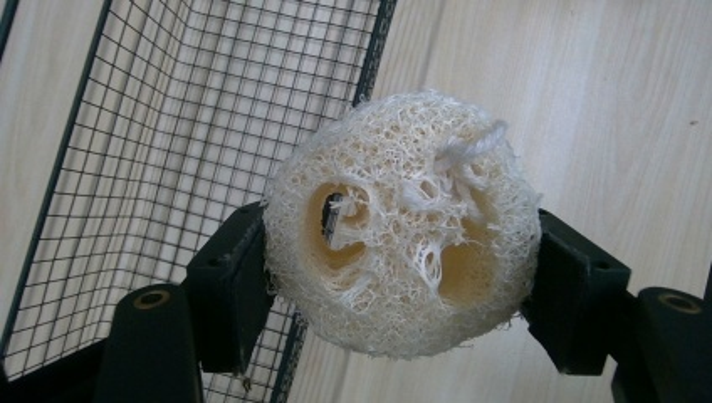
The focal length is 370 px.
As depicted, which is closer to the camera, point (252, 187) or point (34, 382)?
point (34, 382)

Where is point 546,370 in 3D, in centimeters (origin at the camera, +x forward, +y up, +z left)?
(24.6, -11.4, -12.9)

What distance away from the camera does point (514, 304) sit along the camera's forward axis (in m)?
0.08

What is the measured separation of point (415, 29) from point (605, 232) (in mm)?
193

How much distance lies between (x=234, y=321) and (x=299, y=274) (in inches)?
0.71

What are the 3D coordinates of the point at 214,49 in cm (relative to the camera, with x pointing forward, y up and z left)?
(26.7, 11.2, 10.5)

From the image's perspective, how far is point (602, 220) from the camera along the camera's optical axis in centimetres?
24.8

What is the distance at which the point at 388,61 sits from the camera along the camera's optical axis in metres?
0.26

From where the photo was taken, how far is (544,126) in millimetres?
252

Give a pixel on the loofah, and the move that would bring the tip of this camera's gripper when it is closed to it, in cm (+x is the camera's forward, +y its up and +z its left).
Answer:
[402, 225], offset (-3.5, 0.2, 0.0)

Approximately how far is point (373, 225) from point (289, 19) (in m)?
0.24

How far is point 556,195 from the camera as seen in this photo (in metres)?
0.25

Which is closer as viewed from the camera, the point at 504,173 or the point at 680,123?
the point at 504,173

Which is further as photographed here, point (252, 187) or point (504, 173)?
point (252, 187)

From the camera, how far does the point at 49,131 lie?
0.27 m

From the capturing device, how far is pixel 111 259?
26.5 centimetres

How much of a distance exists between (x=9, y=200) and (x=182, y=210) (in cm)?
13.5

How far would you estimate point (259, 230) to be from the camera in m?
0.08
